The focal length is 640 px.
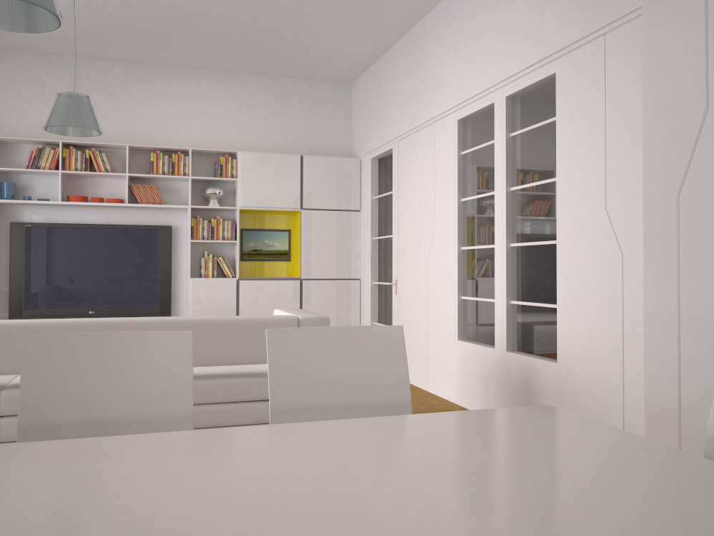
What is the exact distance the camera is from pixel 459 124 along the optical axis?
209 inches

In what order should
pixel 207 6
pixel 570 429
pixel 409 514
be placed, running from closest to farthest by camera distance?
pixel 409 514 < pixel 570 429 < pixel 207 6

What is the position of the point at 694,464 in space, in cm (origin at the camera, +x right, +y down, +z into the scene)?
(69, 40, 131)

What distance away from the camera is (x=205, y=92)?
7.55m

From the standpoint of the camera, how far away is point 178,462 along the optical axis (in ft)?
4.30

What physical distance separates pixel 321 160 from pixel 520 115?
3484 millimetres

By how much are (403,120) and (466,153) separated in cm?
138

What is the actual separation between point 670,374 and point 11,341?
10.4ft

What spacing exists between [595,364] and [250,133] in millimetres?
5313

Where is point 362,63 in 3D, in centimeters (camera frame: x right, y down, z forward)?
(6, -236, 731)

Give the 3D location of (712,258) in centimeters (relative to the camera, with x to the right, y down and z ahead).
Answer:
(151, -4, 270)

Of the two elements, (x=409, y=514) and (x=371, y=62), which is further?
(x=371, y=62)

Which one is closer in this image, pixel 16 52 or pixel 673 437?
pixel 673 437

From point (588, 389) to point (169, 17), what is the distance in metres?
4.93

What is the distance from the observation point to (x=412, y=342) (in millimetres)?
6207

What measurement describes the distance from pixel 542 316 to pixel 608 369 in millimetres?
734

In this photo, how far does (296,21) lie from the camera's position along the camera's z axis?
6076mm

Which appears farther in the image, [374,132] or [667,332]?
[374,132]

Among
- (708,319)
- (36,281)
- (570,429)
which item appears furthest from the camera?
(36,281)

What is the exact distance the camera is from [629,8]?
337cm

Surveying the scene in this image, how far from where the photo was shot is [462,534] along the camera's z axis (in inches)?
37.9

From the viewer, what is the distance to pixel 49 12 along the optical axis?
2.97 meters

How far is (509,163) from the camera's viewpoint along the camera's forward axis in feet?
15.1
